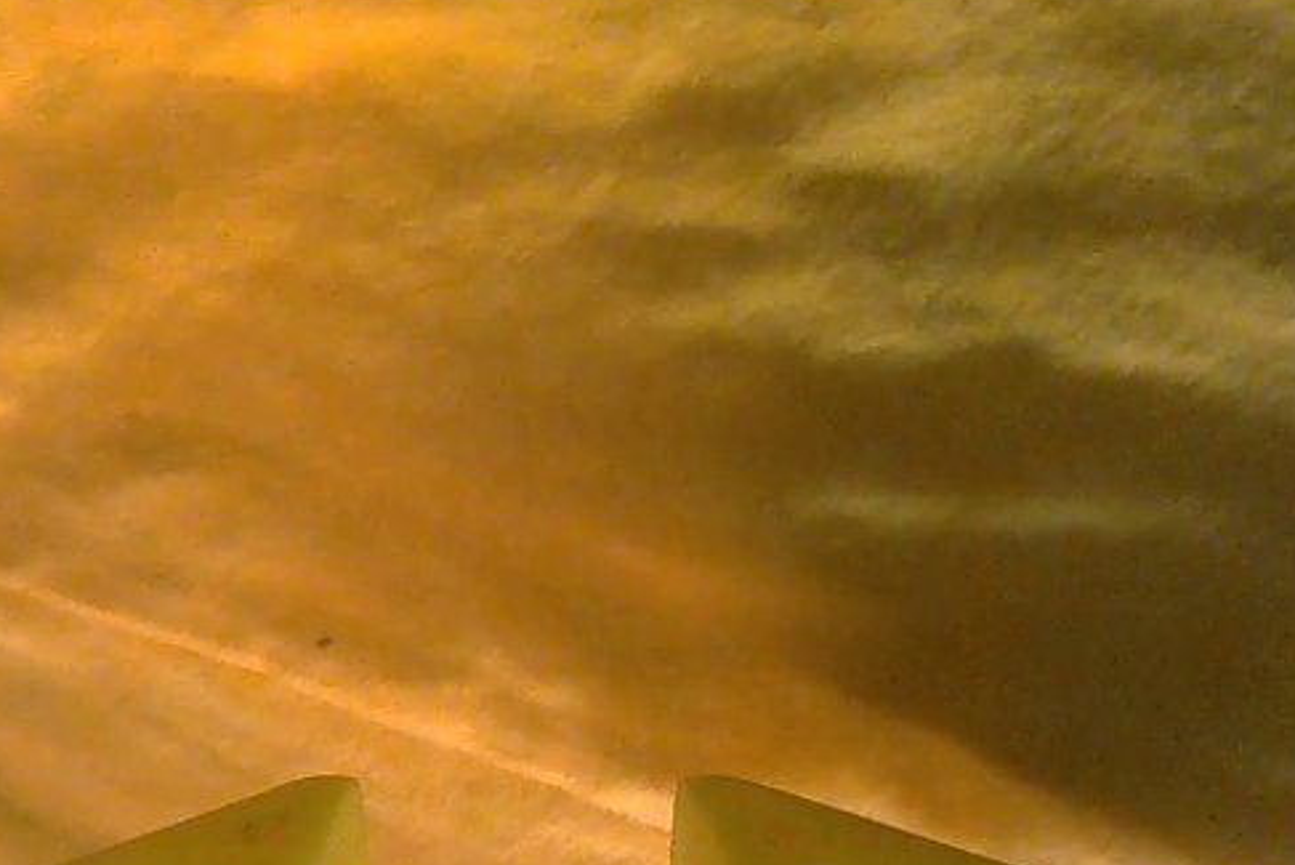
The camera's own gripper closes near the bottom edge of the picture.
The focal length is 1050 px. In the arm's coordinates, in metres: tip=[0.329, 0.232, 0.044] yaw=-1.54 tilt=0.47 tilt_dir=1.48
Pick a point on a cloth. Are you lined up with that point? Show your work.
Cloth: pixel (511, 307)
Spot straight below the gripper: (618, 675)
Error right in the image ≈ -0.013 m
Error up in the image ≈ 0.040 m
Image right, in the arm's axes = (cos(yaw), sin(yaw)) = (cos(-1.54), sin(-1.54)) = (0.031, -1.000)
Image up, in the arm's axes = (-sin(yaw), cos(yaw)) = (1.000, 0.031)
Move = error right * image right + error up * image up = -0.013 * (0.031, -1.000) + 0.040 * (1.000, 0.031) = (0.040, 0.014) m
Goal = tip + move = (0.329, 0.232) + (0.040, 0.014) = (0.369, 0.246) m
Length of the move = sqrt(0.040^2 + 0.014^2) = 0.042 m
Lined up (within 0.02 m)? 0.042 >= 0.02, so no
